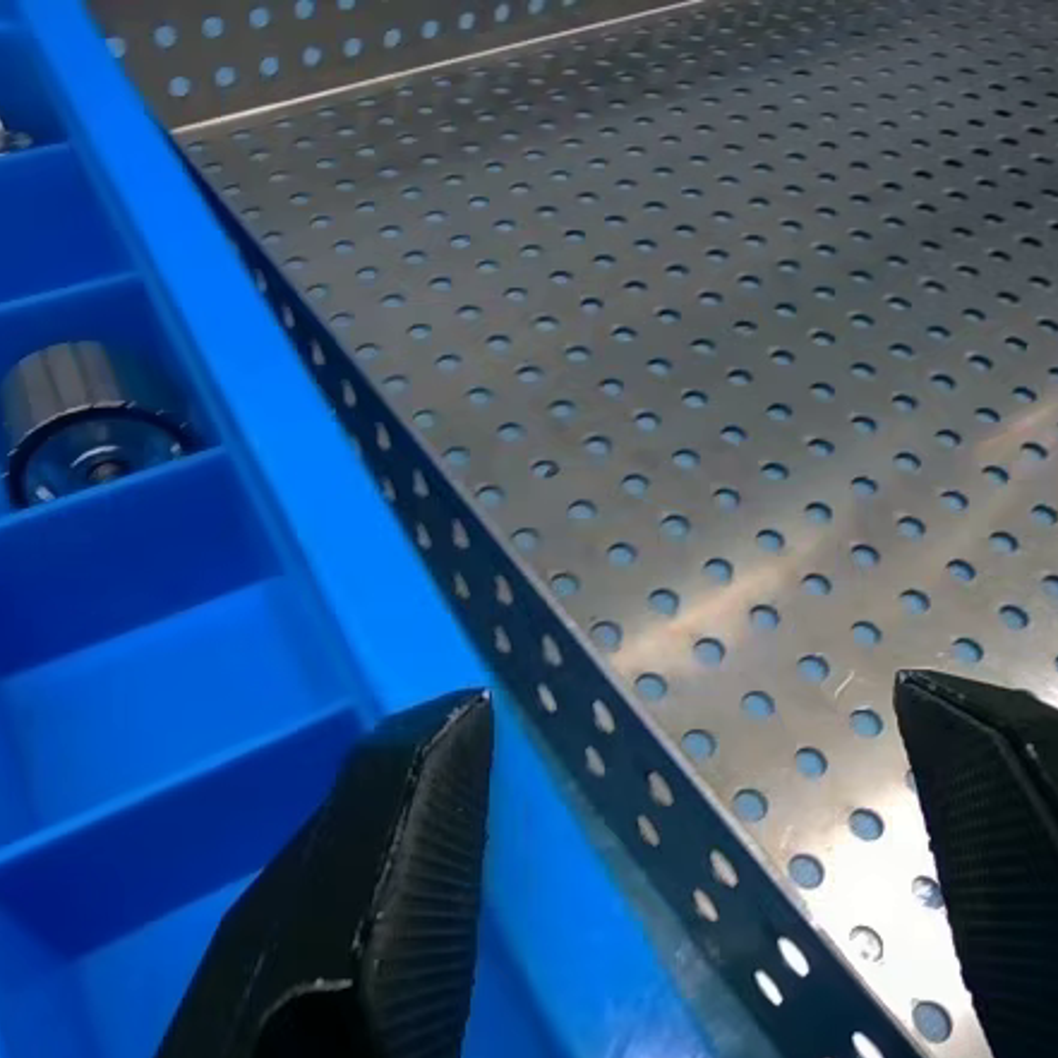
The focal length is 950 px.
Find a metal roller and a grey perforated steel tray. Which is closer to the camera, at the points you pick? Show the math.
Metal roller: pixel (89, 418), depth: about 16.6 cm
Grey perforated steel tray: pixel (814, 349), depth: about 26.8 cm
Compare the depths: 16.6 < 26.8
Answer: metal roller
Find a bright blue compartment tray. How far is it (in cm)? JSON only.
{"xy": [142, 665], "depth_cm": 17.1}
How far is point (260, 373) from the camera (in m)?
0.145
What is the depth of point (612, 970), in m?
0.091
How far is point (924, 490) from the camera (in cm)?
23.9
